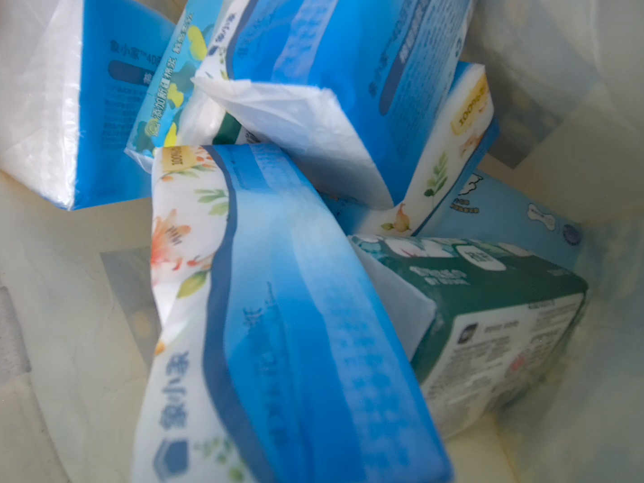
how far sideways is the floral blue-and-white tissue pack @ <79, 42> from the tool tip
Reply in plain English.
The TCP must translate sideways to align with the floral blue-and-white tissue pack @ <79, 42>, by 9.0 centimeters to the left.
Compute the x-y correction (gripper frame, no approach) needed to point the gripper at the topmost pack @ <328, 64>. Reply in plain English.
Getting the TCP in line with the topmost pack @ <328, 64> takes 0.9 centimeters to the right and 8.7 centimeters up.
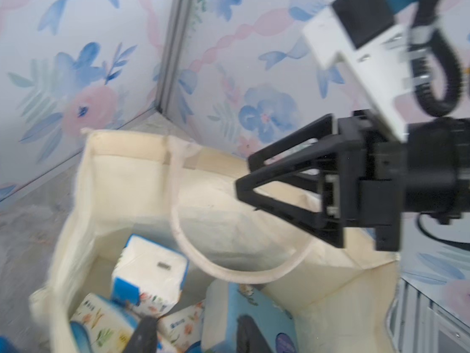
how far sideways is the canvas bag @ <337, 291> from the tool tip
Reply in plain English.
The TCP must translate sideways to align with the canvas bag @ <337, 291>, by 17.2 centimeters to the right.
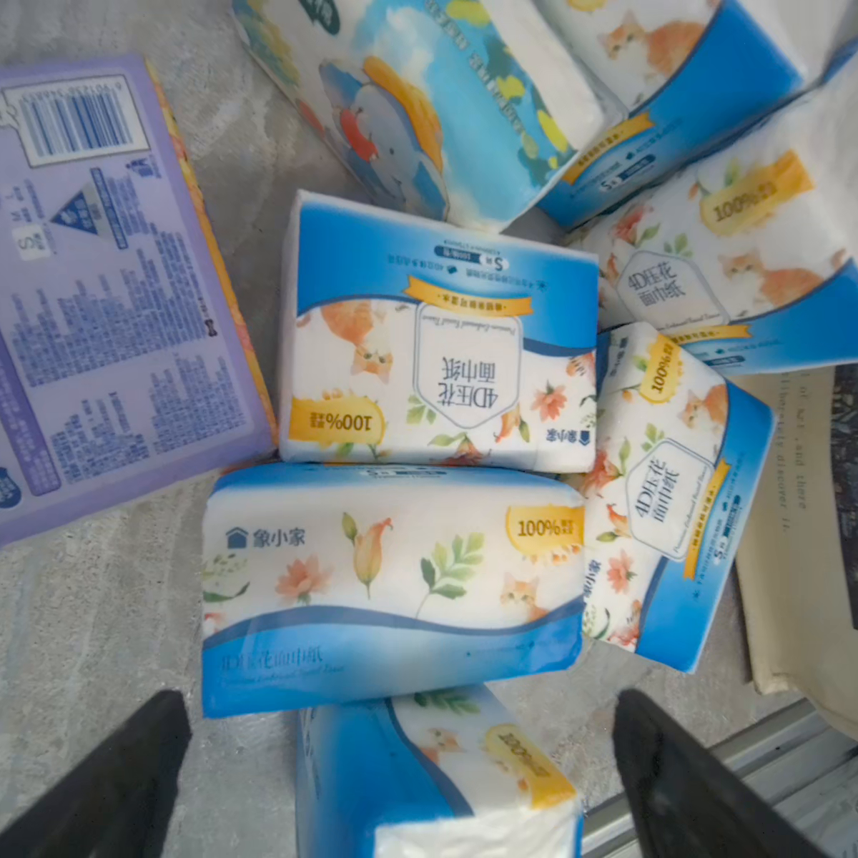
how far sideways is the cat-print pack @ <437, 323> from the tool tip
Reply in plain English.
The TCP must translate sideways to align with the cat-print pack @ <437, 323>, by 1.3 centimeters to the right.
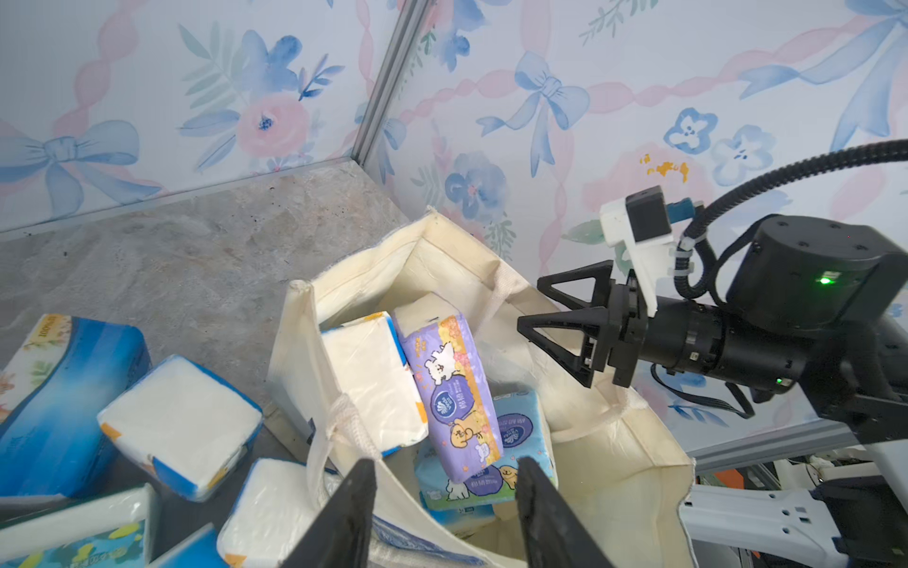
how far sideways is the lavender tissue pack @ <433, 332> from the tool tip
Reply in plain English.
The TCP must translate sideways to align with the lavender tissue pack @ <433, 332>, by 1.1 centimeters to the left.
